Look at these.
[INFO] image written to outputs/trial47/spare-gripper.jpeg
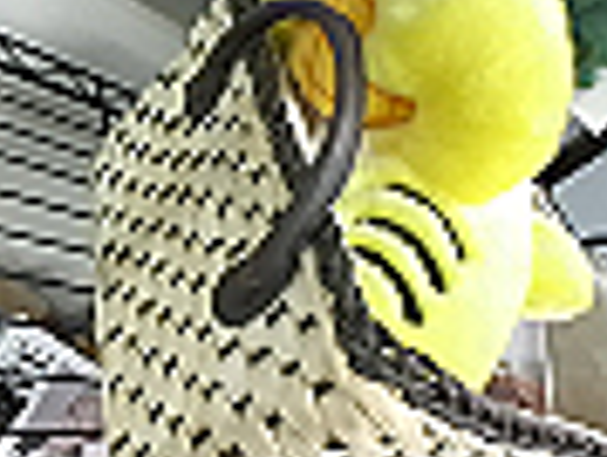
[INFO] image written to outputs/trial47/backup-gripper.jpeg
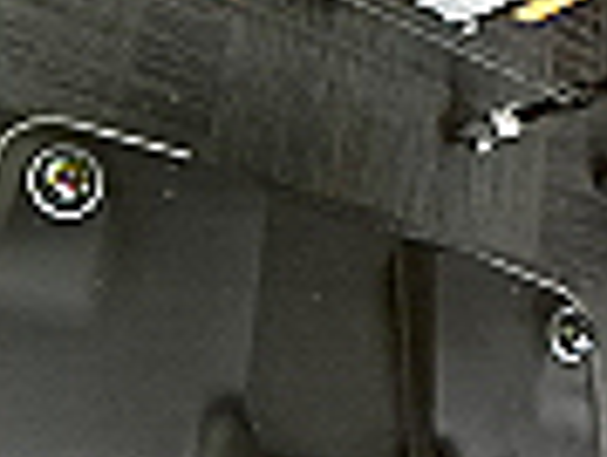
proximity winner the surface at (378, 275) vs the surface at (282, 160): surface at (378, 275)
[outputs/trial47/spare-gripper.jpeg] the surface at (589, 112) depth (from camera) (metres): 0.852
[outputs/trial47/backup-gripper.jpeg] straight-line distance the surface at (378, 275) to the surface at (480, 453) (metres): 0.187
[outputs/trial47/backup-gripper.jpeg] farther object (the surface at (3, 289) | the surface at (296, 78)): surface at (296, 78)
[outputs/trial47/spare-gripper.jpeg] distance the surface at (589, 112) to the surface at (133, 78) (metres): 0.596
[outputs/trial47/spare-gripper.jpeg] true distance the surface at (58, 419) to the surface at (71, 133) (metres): 0.303
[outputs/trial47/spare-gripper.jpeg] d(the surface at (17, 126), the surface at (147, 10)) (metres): 0.194
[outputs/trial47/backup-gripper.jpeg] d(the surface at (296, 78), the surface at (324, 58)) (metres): 0.061
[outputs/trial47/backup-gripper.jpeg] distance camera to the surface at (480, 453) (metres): 0.590
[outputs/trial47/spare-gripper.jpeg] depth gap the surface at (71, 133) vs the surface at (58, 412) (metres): 0.098
